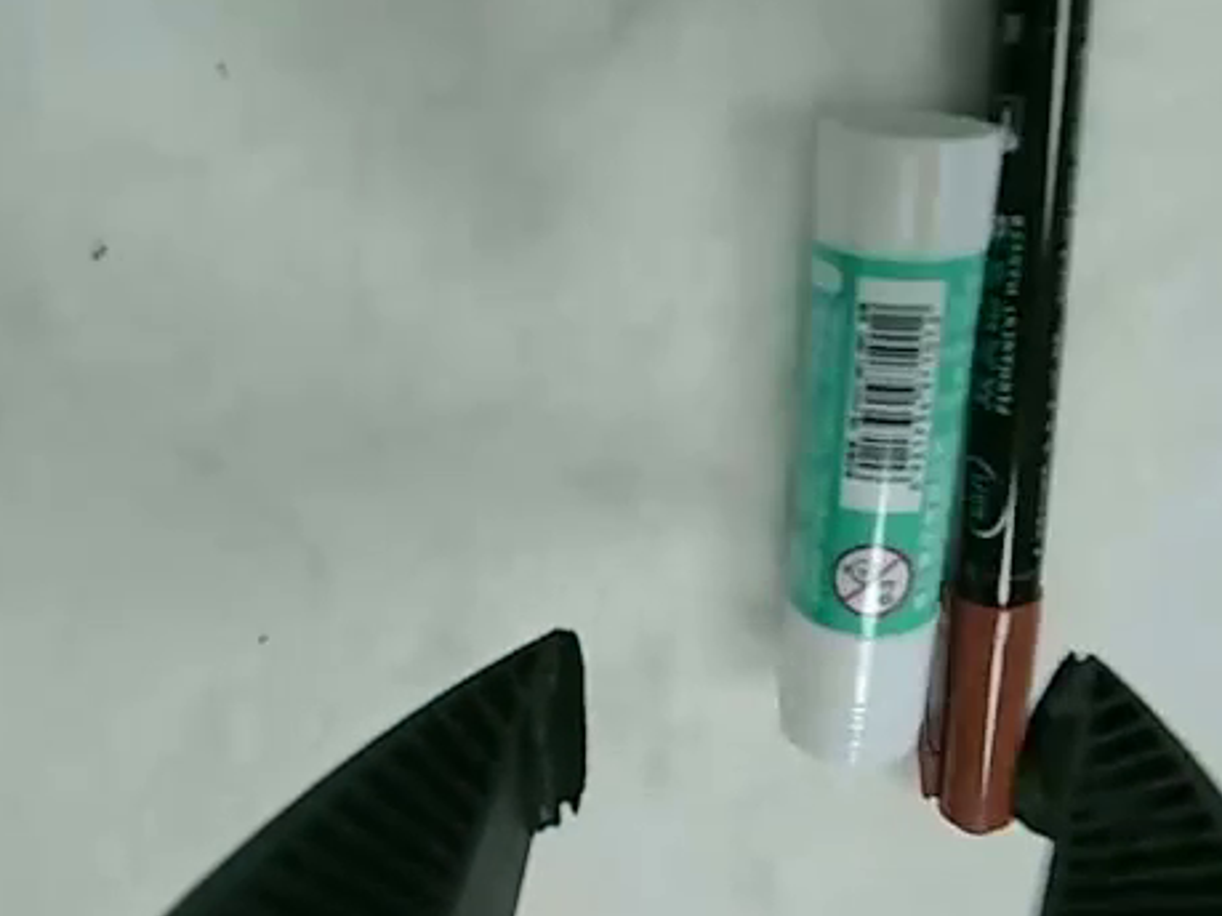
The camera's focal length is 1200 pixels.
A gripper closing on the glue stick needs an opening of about 0.9 in.
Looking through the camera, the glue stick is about 6.3 in away.
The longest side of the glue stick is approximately 3.6 in.
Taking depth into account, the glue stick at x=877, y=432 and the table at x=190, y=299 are 3.8 in apart.
